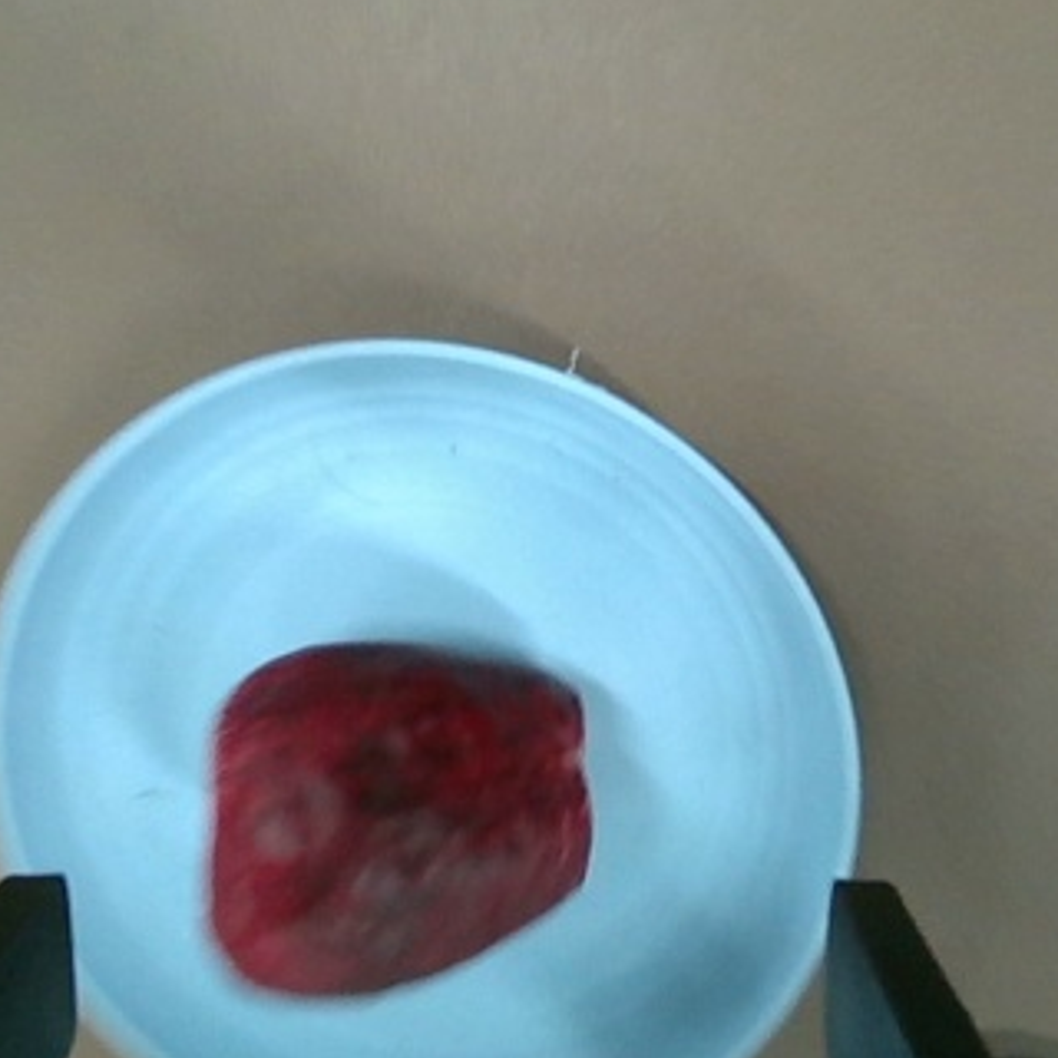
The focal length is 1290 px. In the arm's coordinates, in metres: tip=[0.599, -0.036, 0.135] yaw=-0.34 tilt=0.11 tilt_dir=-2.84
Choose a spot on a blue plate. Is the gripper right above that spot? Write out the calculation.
Blue plate: pixel (418, 487)
Going straight down, the gripper lands at: (518, 711)
Error right in the picture: about -0.026 m
Error up in the picture: about 0.038 m
Picture right, in the arm's axes = (cos(yaw), sin(yaw)) = (cos(-0.34), sin(-0.34)) = (0.943, -0.333)
Picture up, in the arm's axes = (-sin(yaw), cos(yaw)) = (0.333, 0.943)
Move = error right * picture right + error up * picture up = -0.026 * (0.943, -0.333) + 0.038 * (0.333, 0.943) = (-0.012, 0.044) m
Goal = tip + move = (0.599, -0.036) + (-0.012, 0.044) = (0.587, 0.008) m
Distance to move = sqrt((-0.012)^2 + 0.044^2) = 0.046 m
Lined up (within 0.02 m)? 0.046 >= 0.02, so no
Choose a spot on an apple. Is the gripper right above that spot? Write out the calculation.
Apple: pixel (398, 814)
Going straight down, the gripper lands at: (518, 711)
Error right in the picture: about -0.021 m
Error up in the picture: about -0.013 m
Picture right, in the arm's axes = (cos(yaw), sin(yaw)) = (cos(-0.34), sin(-0.34)) = (0.943, -0.333)
Picture up, in the arm's axes = (-sin(yaw), cos(yaw)) = (0.333, 0.943)
Move = error right * picture right + error up * picture up = -0.021 * (0.943, -0.333) + (-0.013) * (0.333, 0.943) = (-0.024, -0.005) m
Goal = tip + move = (0.599, -0.036) + (-0.024, -0.005) = (0.575, -0.041) m
Distance to move = sqrt((-0.024)^2 + (-0.005)^2) = 0.025 m
Lined up (within 0.02 m)? 0.025 >= 0.02, so no
